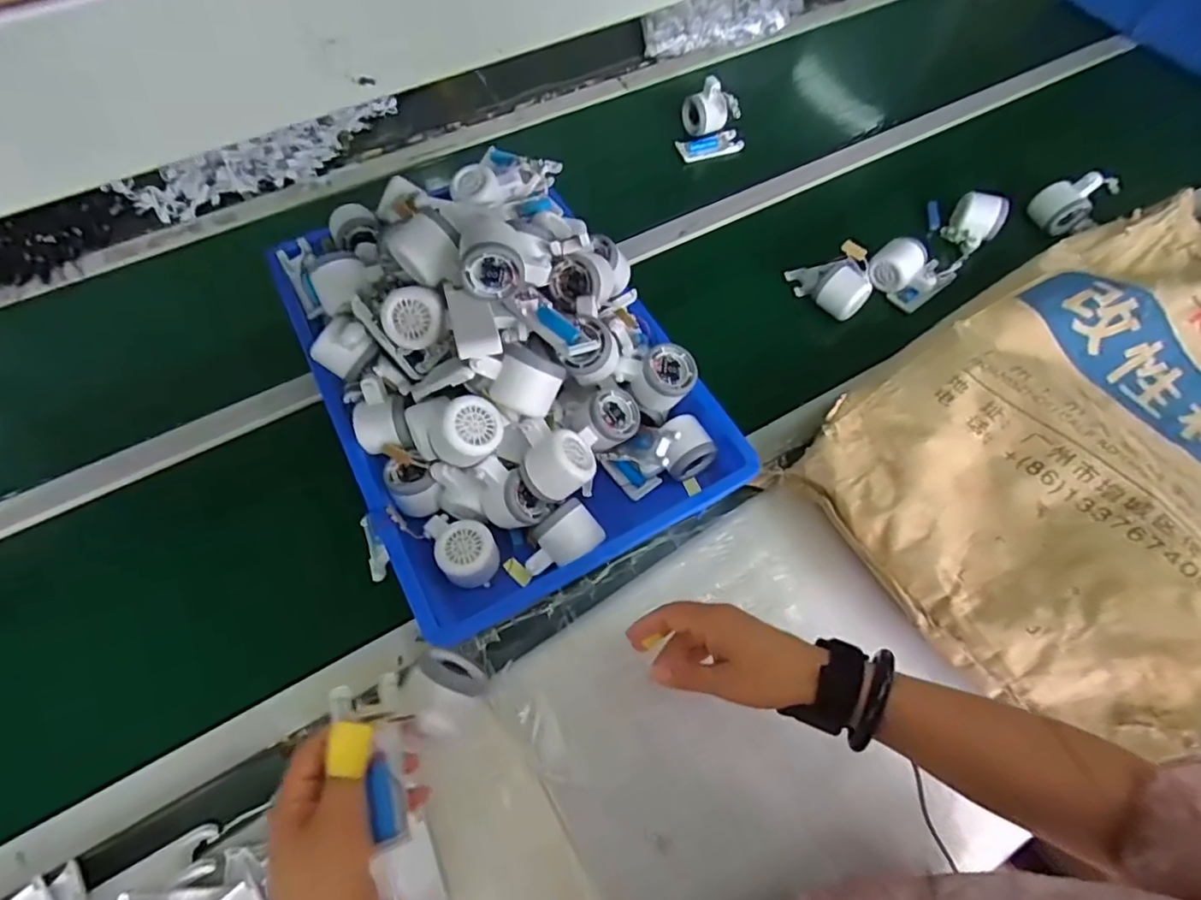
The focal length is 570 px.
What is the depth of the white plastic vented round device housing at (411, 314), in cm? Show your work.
Edges: (379, 315), (444, 315)
Actual size ≈ 6.3 cm
Size in pixels = 444 − 379 = 65 px
Distance from the camera = focal length × actual size / size in pixels = 570 × 6.3 / 65 = 55.2 cm
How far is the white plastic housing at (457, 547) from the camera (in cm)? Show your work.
Edges: (433, 553), (500, 553)
Actual size ≈ 6.8 cm
Size in pixels = 500 − 433 = 67 px
Distance from the camera = focal length × actual size / size in pixels = 570 × 6.8 / 67 = 57.9 cm
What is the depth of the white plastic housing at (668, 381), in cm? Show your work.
Edges: (690, 353), (640, 408)
Actual size ≈ 8.0 cm
Size in pixels = √((690 − 640)² + (408 − 353)²) = 74 px
Distance from the camera = focal length × actual size / size in pixels = 570 × 8.0 / 74 = 61.6 cm
